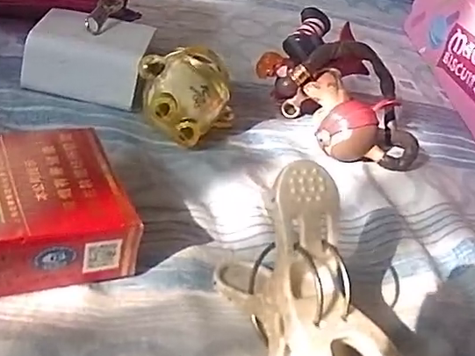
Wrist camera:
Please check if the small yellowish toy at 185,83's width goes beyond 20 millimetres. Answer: Yes.
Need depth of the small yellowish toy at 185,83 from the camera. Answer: ~10.3 inches.
